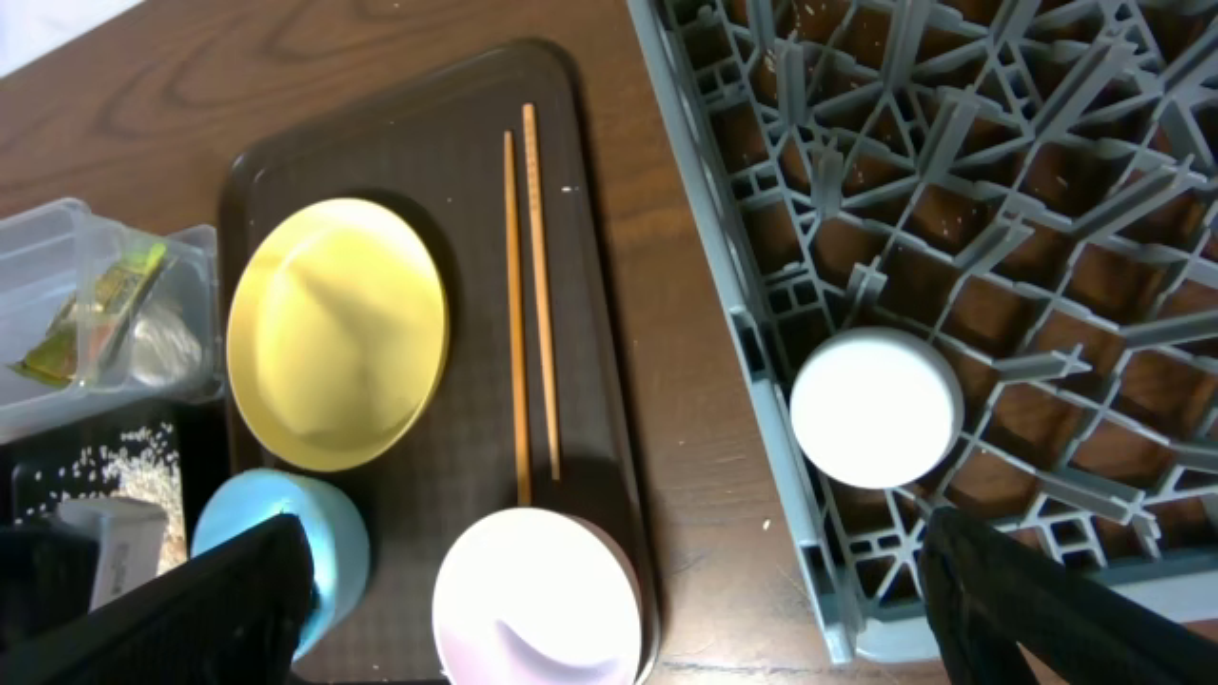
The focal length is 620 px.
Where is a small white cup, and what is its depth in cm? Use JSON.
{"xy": [876, 406], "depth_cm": 22.5}
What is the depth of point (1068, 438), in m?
0.285
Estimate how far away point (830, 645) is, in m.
0.228
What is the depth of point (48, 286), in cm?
53.1
